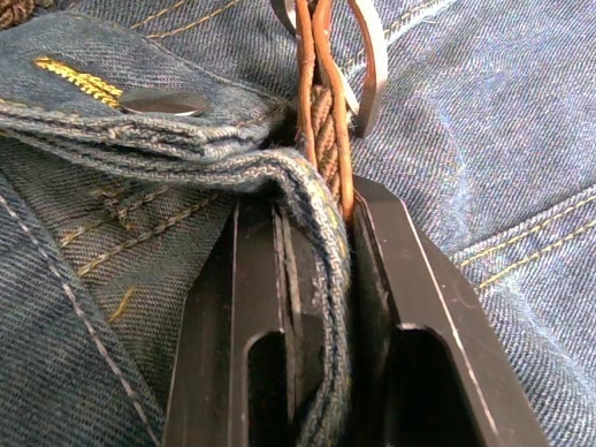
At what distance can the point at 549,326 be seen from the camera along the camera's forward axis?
104 mm

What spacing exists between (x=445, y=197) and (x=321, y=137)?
1.59 inches

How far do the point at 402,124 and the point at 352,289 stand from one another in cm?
5.6

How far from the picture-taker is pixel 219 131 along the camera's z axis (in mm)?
71

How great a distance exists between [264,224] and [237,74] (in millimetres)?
53

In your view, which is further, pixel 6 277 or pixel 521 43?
pixel 521 43

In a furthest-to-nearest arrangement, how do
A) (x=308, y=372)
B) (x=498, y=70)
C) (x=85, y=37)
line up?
(x=498, y=70), (x=85, y=37), (x=308, y=372)

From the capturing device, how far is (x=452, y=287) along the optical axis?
0.210ft

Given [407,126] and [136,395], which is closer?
[136,395]

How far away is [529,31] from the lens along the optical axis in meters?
0.132

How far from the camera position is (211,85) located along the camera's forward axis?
0.288 feet

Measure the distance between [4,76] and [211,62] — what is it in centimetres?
4.5

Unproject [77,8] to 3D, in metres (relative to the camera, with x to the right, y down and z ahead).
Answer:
(-0.054, -0.052, 0.106)

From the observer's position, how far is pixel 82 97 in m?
0.081

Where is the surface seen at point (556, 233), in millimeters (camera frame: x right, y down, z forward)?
(61, 2, 110)

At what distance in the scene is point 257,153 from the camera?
7.2 cm

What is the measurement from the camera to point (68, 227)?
90 millimetres
